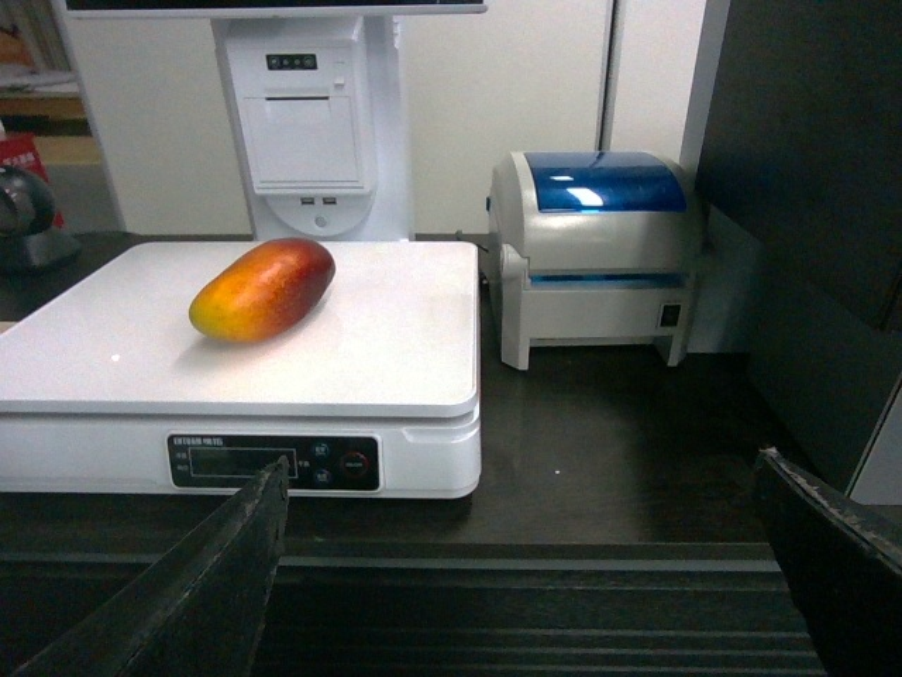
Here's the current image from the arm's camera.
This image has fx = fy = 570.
From the wrist camera view, how far is the mango at x=264, y=289 from the fingertips, in inches? Just the number.
12.7
